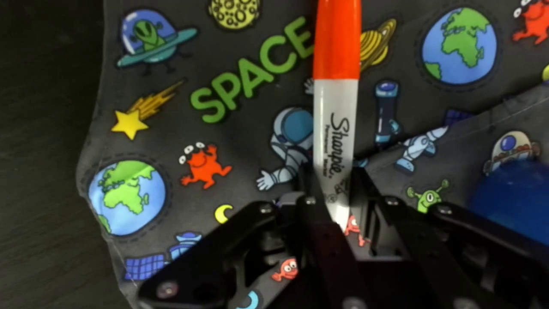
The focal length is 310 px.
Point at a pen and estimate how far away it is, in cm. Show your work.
Position in the image: (336, 102)
Opposite edges: (313, 115), (356, 117)
Size in the image = √((356 − 313)² + (117 − 115)²) = 43 px
Actual size ≈ 2.1 cm
Depth = focal length × actual size / size in the image = 310 × 2.1 / 43 = 15.1 cm
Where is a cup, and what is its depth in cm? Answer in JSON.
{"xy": [514, 201], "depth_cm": 16.1}
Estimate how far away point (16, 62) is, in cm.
15.1
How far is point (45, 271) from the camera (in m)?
0.178
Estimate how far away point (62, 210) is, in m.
0.170
